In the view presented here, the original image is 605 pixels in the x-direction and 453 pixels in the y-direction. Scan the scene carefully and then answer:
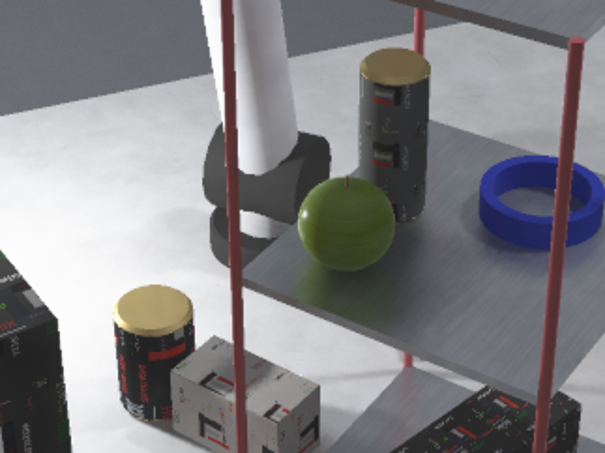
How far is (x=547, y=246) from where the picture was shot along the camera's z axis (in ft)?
4.324

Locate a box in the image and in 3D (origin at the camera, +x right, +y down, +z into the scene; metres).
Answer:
[270, 409], at (-0.028, 0.159, 1.495)

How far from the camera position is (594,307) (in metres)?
1.261

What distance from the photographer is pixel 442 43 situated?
2165 millimetres

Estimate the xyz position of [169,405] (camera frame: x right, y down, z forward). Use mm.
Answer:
(-123, 165, 1573)

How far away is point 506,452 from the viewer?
4.720ft

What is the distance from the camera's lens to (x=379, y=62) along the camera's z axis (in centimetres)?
128.8

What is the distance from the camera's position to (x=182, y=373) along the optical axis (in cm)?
153.3

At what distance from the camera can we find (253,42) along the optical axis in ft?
5.199

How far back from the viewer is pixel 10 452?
1422 millimetres
